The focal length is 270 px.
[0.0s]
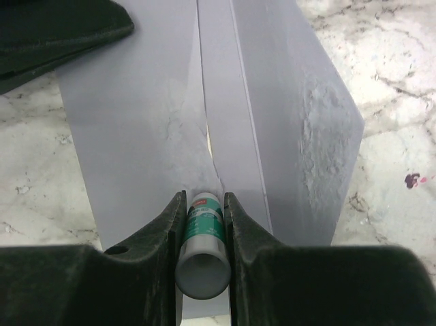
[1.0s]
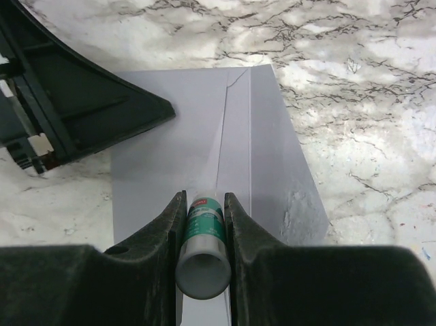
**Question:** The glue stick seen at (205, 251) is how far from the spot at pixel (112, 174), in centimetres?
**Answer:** 14.5 centimetres.

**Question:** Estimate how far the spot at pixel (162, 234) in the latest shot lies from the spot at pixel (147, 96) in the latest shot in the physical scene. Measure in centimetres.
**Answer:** 12.3 centimetres.

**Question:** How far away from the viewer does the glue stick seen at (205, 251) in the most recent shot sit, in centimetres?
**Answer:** 9.5 centimetres.

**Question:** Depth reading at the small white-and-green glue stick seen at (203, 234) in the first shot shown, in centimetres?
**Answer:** 10.3 centimetres.

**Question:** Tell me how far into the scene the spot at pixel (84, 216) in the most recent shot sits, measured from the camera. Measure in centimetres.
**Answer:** 21.9 centimetres.

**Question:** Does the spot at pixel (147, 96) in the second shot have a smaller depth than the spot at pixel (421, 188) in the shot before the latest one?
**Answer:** No.

